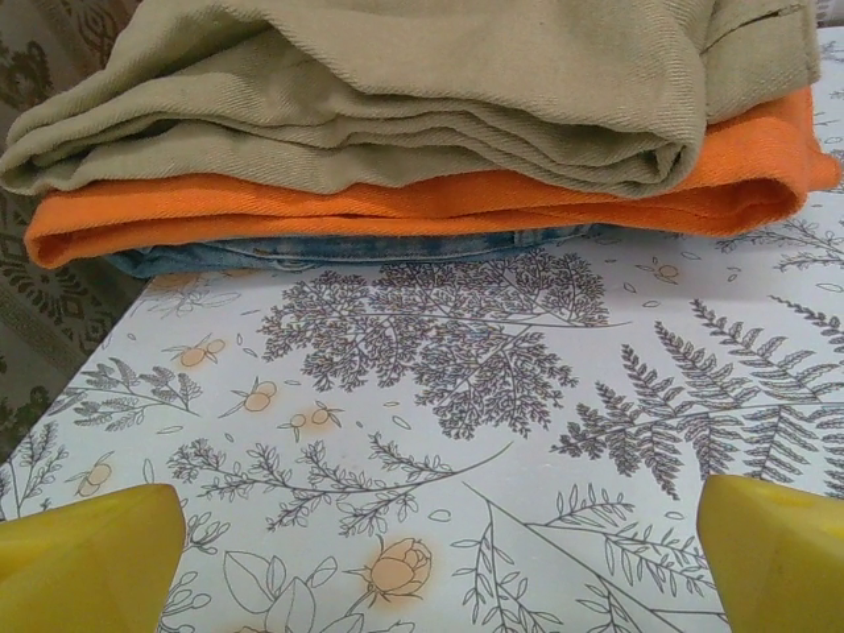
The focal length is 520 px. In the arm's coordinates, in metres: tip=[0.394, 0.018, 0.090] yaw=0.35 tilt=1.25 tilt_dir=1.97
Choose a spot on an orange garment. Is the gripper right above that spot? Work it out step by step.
Orange garment: pixel (396, 203)
Where the gripper would land: (477, 620)
Gap right in the image ≈ -0.018 m
Gap up in the image ≈ 0.141 m
Image right, in the arm's axes = (cos(yaw), sin(yaw)) = (cos(0.35), sin(0.35)) = (0.939, 0.343)
Image up, in the arm's axes = (-sin(yaw), cos(yaw)) = (-0.343, 0.939)
Move = gap right × image right + gap up × image up = -0.018 × (0.939, 0.343) + 0.141 × (-0.343, 0.939) = (-0.065, 0.126) m
Target = tip + move = (0.394, 0.018) + (-0.065, 0.126) = (0.329, 0.144) m
Distance to move = √((-0.065)² + 0.126²) = 0.142 m
Lined up (within 0.02 m)? 0.142 ≥ 0.02, so no
